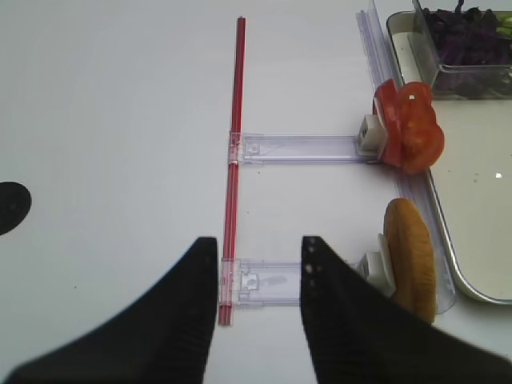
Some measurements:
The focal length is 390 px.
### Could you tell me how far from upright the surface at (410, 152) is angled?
31°

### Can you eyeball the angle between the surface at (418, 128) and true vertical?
45°

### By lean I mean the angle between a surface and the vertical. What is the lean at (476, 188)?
90°

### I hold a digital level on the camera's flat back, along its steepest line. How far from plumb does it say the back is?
59°

